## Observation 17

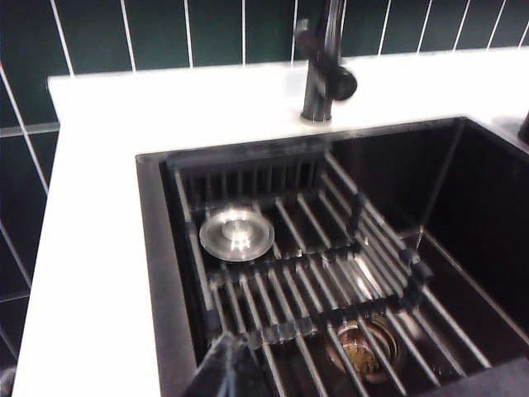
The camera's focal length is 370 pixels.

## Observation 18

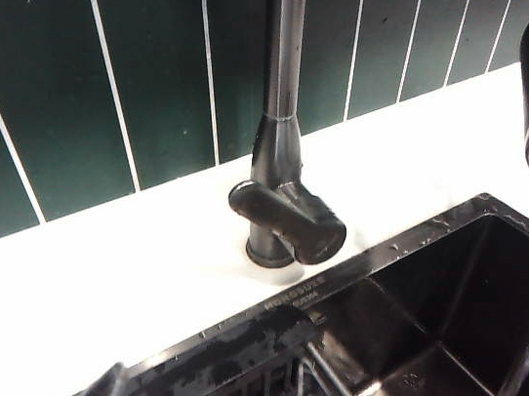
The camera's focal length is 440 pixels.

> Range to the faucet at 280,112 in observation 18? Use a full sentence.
The z-distance from the camera to the faucet at 280,112 in observation 18 is 309 millimeters.
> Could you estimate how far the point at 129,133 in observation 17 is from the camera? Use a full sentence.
The point at 129,133 in observation 17 appears at a camera distance of 505 millimeters.
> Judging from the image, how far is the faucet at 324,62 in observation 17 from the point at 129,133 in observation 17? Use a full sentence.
The distance of the faucet at 324,62 in observation 17 from the point at 129,133 in observation 17 is about 270 millimeters.
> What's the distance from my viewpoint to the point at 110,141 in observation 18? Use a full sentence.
The camera depth at the point at 110,141 in observation 18 is 342 millimeters.
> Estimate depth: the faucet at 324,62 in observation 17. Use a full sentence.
The estimated depth of the faucet at 324,62 in observation 17 from the camera is 440 millimeters.
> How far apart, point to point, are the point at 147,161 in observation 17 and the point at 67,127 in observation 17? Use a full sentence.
The direct distance between the point at 147,161 in observation 17 and the point at 67,127 in observation 17 works out to 153 millimeters.
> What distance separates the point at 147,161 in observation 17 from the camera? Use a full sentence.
The camera sees the point at 147,161 in observation 17 at a depth of 442 millimeters.
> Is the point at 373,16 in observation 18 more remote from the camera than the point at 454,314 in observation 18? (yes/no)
no
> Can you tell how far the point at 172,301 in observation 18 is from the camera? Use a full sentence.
From the lens, the point at 172,301 in observation 18 is about 364 millimeters away.
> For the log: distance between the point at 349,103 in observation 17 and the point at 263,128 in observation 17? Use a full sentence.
The point at 349,103 in observation 17 and the point at 263,128 in observation 17 are 173 millimeters apart.
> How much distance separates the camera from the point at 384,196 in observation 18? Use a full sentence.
Seen from the camera, the point at 384,196 in observation 18 lies at a depth of 472 millimeters.
